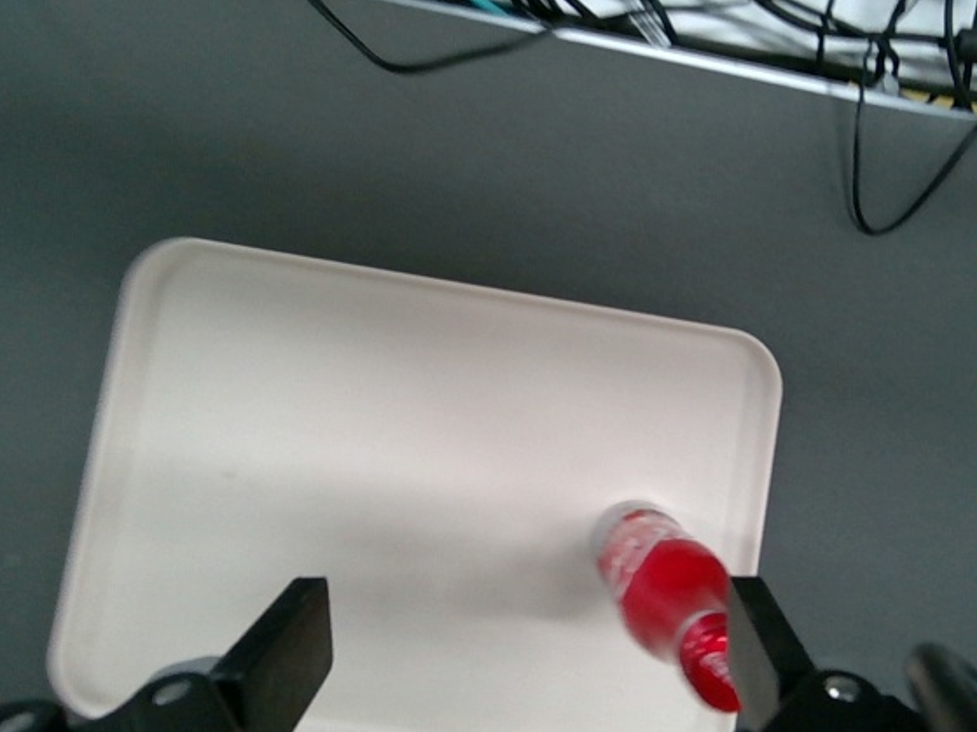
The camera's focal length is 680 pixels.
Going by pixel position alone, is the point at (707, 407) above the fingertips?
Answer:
Yes.
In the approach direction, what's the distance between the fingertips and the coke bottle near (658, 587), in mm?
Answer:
I'd say 108 mm.
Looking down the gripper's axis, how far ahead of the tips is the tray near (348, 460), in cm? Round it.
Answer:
That'd be 22 cm.
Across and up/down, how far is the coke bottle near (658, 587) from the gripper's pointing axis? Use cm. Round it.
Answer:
Go 5 cm right and 5 cm down.
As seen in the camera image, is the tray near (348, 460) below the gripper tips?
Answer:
No.
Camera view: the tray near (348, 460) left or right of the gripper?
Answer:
That's left.
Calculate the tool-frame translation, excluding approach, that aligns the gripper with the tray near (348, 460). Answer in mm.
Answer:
The gripper should go 114 mm left and 34 mm down.
